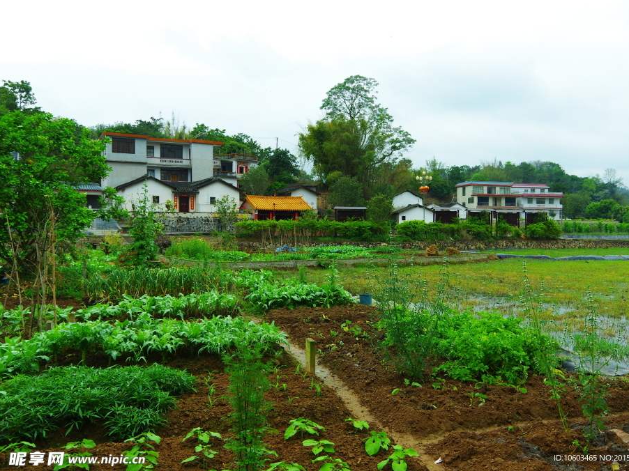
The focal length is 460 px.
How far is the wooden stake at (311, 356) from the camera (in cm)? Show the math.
Opposite edges: (310, 338), (310, 373)
Physical size ≈ 39.2 cm
Apparent size = 373 - 338 = 35 px
Distance from the camera = focal length · physical size / apparent size = 460 · 39.2 / 35 = 515.2 cm
